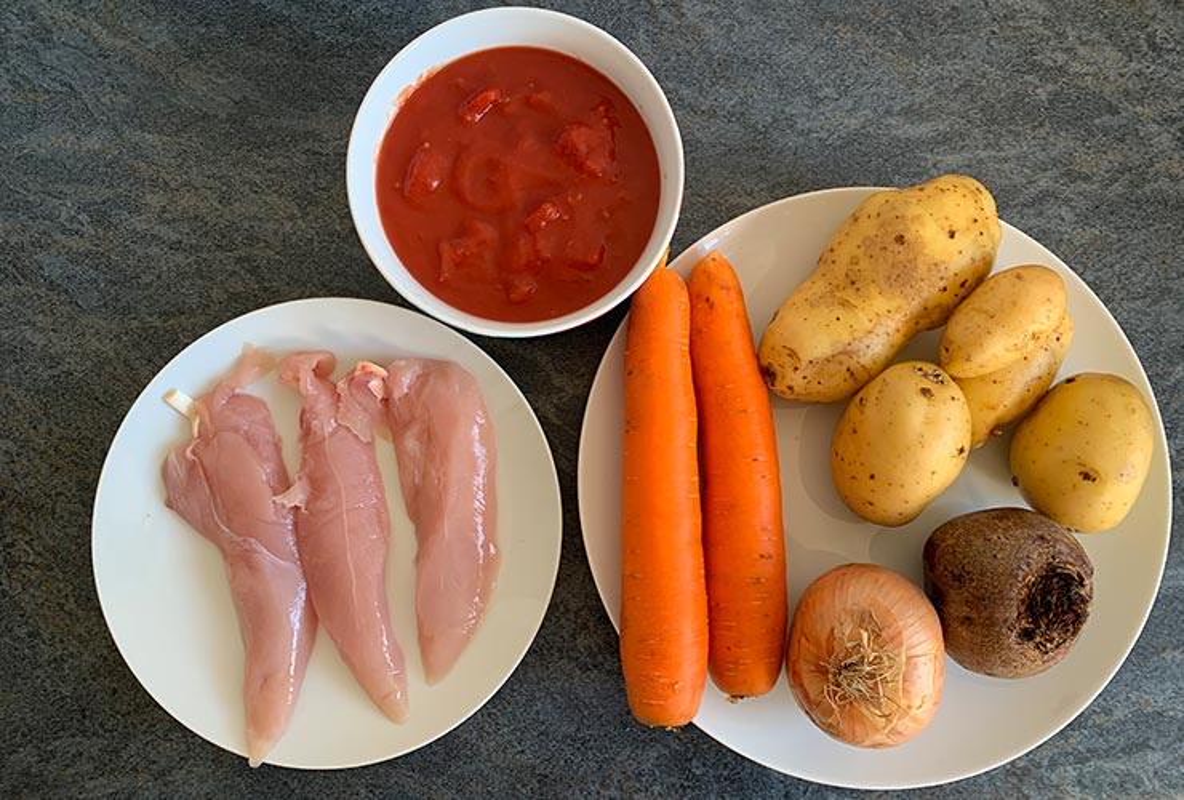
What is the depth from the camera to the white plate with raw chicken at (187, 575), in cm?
40.0
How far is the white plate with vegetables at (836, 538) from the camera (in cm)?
40.6
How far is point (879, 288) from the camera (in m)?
0.38
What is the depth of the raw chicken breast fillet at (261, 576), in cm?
39.8
